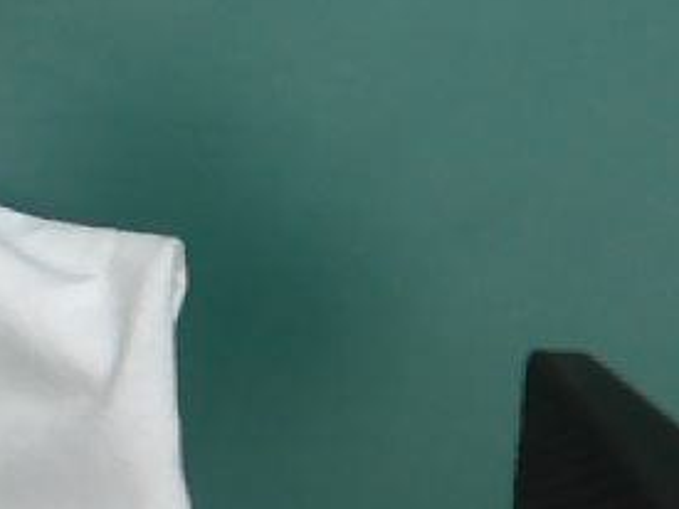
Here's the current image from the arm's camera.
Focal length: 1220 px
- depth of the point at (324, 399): 240mm
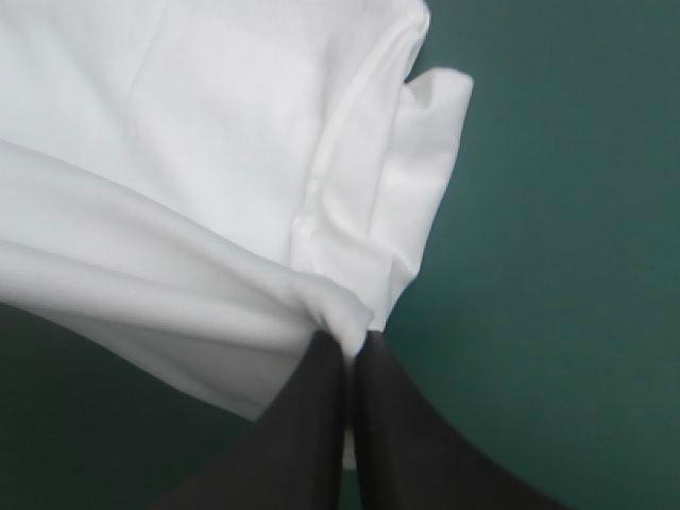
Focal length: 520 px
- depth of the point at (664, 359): 247mm
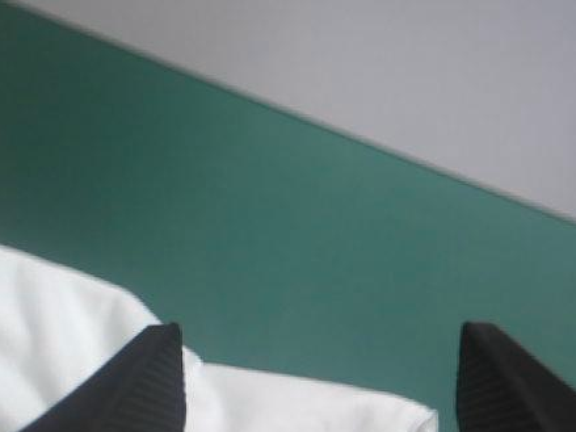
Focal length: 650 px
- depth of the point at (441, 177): 436mm
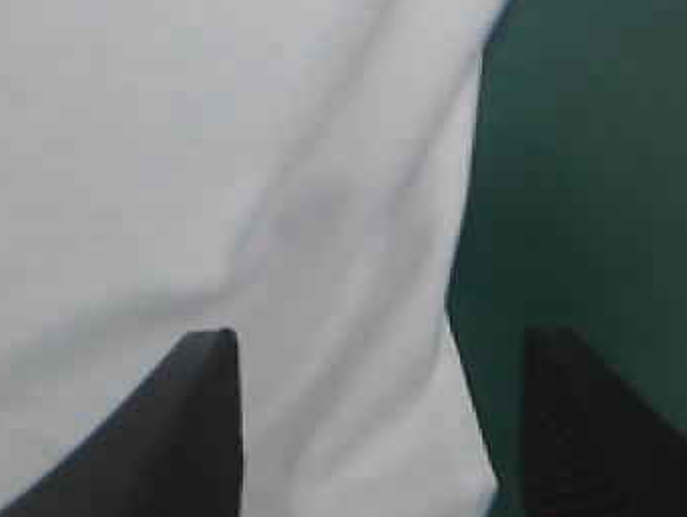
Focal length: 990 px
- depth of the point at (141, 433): 95mm
